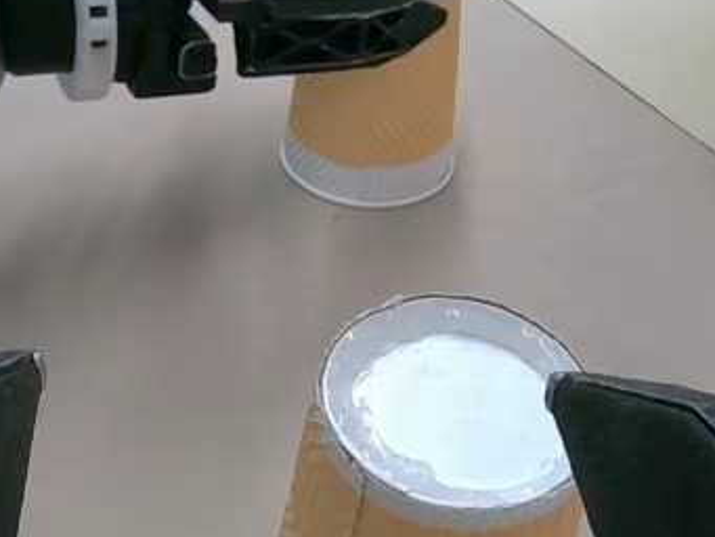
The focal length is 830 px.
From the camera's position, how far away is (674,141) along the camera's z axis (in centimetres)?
40.2

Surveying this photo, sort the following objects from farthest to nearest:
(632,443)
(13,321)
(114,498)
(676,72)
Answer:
(676,72)
(13,321)
(114,498)
(632,443)

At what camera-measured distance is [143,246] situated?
31.6cm

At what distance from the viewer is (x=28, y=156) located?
1.162 ft

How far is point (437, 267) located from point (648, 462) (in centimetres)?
23.6

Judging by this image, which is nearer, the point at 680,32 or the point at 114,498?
the point at 114,498

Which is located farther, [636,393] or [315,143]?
[315,143]

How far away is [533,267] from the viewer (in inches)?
12.80

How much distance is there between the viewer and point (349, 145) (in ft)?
1.088

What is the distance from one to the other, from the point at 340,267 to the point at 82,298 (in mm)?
96

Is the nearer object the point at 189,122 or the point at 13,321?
the point at 13,321

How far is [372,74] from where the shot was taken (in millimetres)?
311

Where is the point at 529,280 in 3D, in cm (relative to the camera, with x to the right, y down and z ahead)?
(6.2, 0.5, 31.9)

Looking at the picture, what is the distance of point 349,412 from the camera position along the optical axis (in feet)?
0.530

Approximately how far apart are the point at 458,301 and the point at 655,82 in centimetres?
30.2

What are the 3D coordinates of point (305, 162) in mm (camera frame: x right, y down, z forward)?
(-22, -43, 345)

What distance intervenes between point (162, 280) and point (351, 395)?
0.155 m

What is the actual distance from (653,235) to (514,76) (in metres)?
0.132

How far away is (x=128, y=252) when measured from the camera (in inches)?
12.27

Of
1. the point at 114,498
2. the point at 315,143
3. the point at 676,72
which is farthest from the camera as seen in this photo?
the point at 676,72

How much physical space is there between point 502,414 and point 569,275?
169 millimetres

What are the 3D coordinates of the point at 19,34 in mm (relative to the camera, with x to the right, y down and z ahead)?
(-102, -71, 245)

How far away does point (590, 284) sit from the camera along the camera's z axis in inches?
12.61
